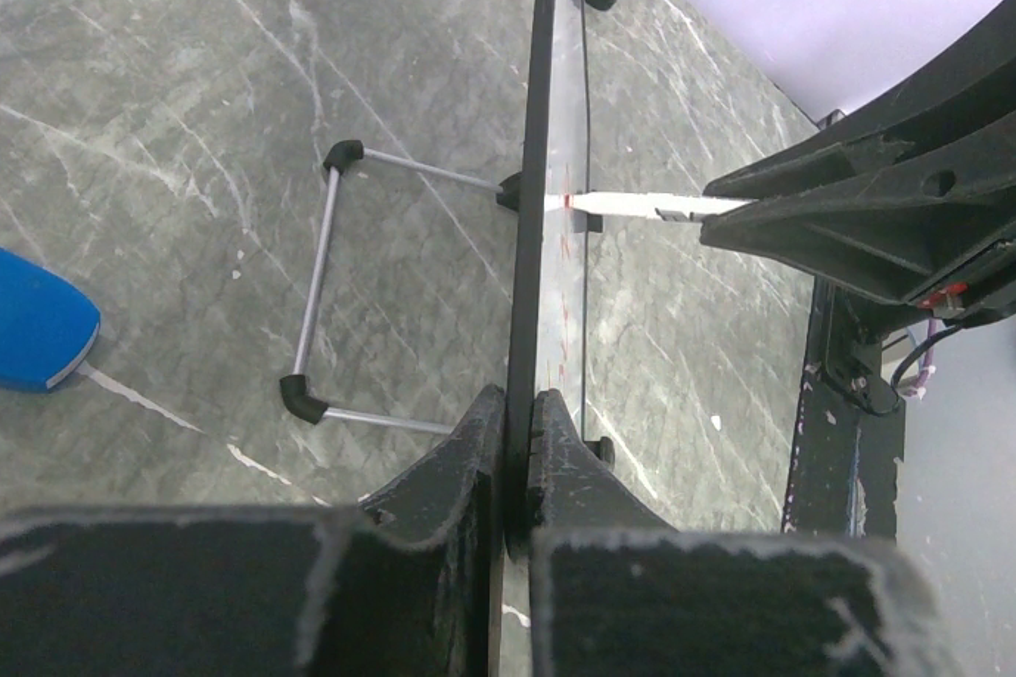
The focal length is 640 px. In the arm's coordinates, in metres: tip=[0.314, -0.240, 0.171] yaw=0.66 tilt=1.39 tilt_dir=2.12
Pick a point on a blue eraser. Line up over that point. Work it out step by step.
Blue eraser: at (12, 319)
Going straight down, the gripper lands at: (337, 515)
Offset right in the image ~ -0.130 m
Offset up in the image ~ 0.051 m
Image right, in the arm's axes = (cos(yaw), sin(yaw)) = (cos(0.66), sin(0.66)) = (0.790, 0.613)
Image up, in the arm's axes = (-sin(yaw), cos(yaw)) = (-0.613, 0.790)
Move = offset right * image right + offset up * image up = -0.130 * (0.790, 0.613) + 0.051 * (-0.613, 0.790) = (-0.134, -0.039) m
Target = tip + move = (0.314, -0.240) + (-0.134, -0.039) = (0.180, -0.279) m
Distance to move = sqrt((-0.134)**2 + (-0.039)**2) = 0.140 m
Lined up to begin with (within 0.02 m)? 0.140 >= 0.02, so no
